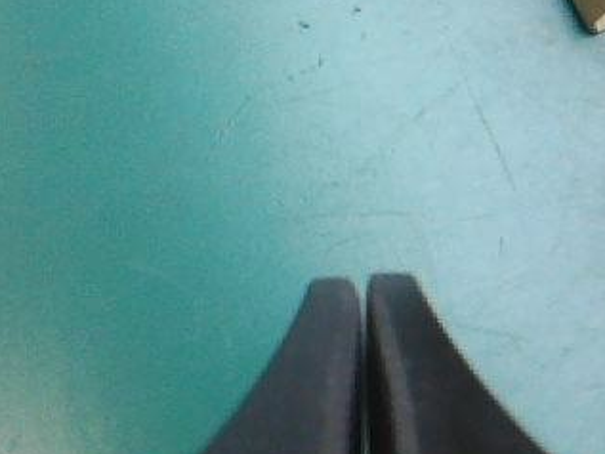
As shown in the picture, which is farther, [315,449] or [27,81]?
[27,81]

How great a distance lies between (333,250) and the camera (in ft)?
0.909

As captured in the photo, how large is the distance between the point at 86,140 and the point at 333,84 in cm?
7.6

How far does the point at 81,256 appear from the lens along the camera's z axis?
11.10 inches

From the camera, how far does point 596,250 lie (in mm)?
272

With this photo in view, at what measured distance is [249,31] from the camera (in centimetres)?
28.7

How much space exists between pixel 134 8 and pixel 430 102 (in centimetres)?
9.6

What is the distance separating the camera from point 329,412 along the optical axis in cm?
8.7

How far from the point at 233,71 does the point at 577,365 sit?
0.131 m

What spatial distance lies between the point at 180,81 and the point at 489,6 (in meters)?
0.098

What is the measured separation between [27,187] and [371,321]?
203 millimetres

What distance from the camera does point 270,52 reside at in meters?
0.286

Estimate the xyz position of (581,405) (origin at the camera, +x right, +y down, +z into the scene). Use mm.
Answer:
(77, 49, 267)

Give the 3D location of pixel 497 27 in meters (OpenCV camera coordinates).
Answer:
(0.060, -0.061, 0.281)

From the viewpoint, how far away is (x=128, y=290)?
0.280m

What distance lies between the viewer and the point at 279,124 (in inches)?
11.13

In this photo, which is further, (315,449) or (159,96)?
(159,96)

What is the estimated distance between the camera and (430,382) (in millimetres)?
91

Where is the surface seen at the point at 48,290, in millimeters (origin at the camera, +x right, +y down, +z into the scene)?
(-72, 18, 281)

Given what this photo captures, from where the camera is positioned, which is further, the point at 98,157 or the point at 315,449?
the point at 98,157

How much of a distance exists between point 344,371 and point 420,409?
0.010m
